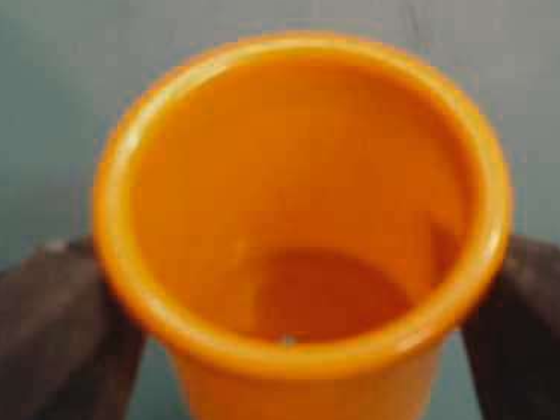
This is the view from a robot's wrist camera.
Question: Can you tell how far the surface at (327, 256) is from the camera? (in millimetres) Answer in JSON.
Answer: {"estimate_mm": 166}

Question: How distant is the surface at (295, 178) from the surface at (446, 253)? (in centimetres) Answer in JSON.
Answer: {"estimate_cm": 2.8}

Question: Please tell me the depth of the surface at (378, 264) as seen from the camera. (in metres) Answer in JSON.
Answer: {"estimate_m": 0.163}

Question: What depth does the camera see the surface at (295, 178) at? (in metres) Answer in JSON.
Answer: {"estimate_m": 0.157}

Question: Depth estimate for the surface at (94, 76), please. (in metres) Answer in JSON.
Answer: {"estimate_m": 0.236}

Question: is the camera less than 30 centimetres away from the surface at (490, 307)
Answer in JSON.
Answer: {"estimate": true}

